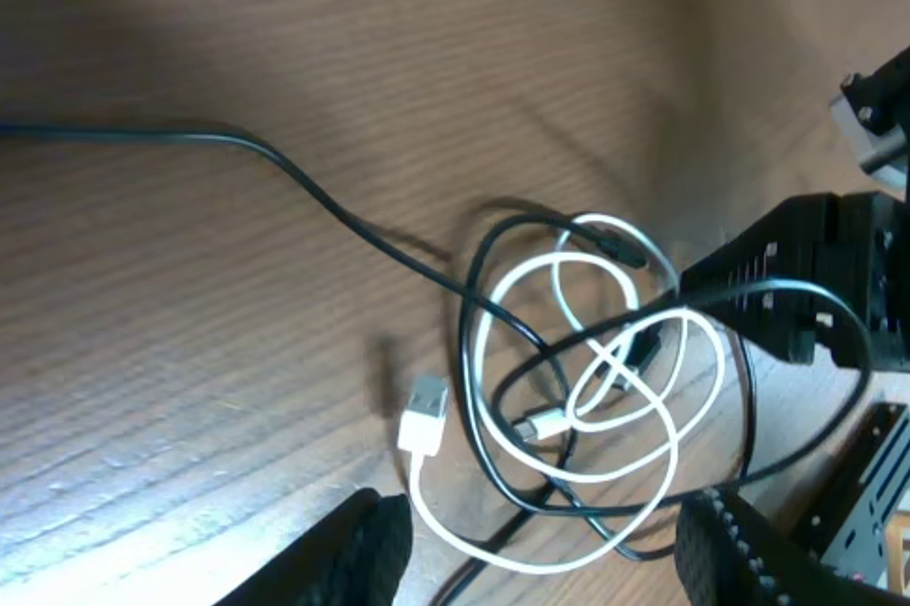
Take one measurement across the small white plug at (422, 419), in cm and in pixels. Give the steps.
True span ≈ 2.8 cm
Edges: (416, 454), (431, 377)
Span in pixels = √((431 − 416)² + (454 − 377)²) = 78 px
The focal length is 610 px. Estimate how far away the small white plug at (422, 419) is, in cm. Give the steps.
Depth = focal length × true span / span in pixels = 610 × 2.8 / 78 = 21.9 cm
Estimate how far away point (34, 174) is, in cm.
15.2
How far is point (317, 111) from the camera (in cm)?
19.8
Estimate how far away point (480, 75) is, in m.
0.24
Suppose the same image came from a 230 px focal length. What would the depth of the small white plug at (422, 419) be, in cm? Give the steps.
Depth = focal length × true span / span in pixels = 230 × 2.8 / 78 = 8.3 cm
